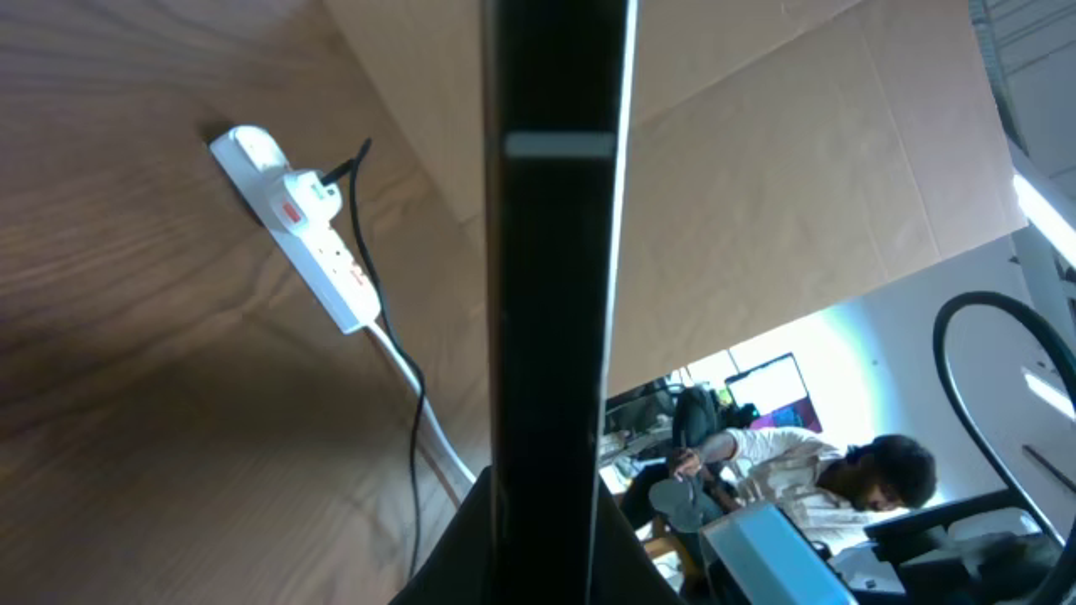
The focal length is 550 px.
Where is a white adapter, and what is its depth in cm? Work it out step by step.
Pixel: (293, 202)
Edge pixels: (242, 126), (379, 313)
Span in pixels = sqrt((379 - 242)^2 + (313 - 126)^2) = 232 px
Actual span: about 20.8 cm
Depth = focal length * actual span / span in pixels = 550 * 20.8 / 232 = 49.3 cm
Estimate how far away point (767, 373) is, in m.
2.889
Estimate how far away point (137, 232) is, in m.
0.369
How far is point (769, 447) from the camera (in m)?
2.047
